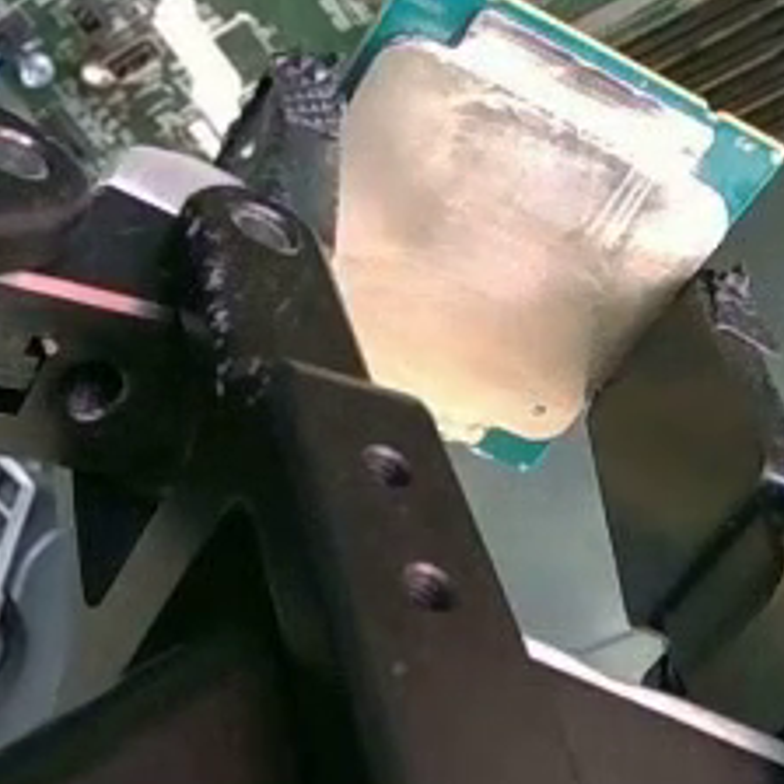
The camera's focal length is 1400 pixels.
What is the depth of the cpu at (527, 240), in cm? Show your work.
True span ≈ 4.0 cm
Edge pixels: (339, 137), (655, 311)
Span in pixels = sqrt((655 - 339)^2 + (311 - 137)^2) = 361 px
Distance from the camera = focal length * true span / span in pixels = 1400 * 4.0 / 361 = 15.5 cm
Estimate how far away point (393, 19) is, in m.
0.134
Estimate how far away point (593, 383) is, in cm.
15.8
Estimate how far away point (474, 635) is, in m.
0.077
